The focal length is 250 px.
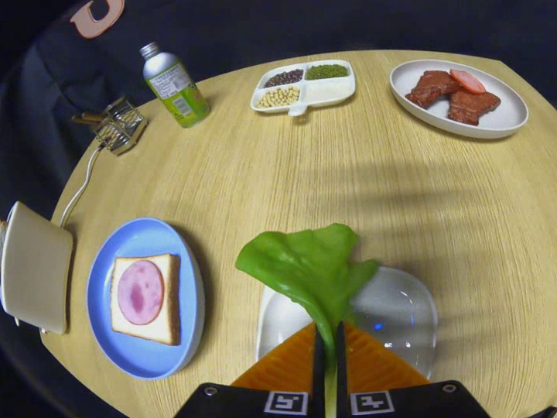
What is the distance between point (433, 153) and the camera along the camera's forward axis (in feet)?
0.77

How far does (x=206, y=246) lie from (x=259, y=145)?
0.16 meters

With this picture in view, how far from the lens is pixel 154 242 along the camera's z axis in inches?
10.93

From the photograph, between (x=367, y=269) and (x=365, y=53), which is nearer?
(x=367, y=269)

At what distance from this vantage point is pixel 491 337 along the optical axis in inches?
4.83

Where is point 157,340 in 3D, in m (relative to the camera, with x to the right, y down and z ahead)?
(-0.132, 0.146, 0.203)

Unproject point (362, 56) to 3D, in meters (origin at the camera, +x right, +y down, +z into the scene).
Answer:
(0.142, -0.347, 0.393)

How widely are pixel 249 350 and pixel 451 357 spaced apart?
0.17 metres

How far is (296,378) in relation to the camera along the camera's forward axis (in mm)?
81

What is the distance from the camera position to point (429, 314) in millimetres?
150

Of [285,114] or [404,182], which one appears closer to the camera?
[404,182]

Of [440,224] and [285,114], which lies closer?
[440,224]

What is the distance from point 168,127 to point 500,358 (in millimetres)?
623

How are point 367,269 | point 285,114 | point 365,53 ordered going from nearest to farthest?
point 367,269
point 285,114
point 365,53

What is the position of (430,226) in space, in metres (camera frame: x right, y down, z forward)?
(0.134, 0.017, 0.195)

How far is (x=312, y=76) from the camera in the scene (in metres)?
0.35

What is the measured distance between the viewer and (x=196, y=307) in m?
0.20

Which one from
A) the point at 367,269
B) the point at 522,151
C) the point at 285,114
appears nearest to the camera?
the point at 367,269

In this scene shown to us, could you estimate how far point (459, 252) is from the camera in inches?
6.81

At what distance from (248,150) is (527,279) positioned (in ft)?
1.17

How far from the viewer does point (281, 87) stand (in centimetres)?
36.1

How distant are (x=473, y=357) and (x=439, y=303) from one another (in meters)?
0.07
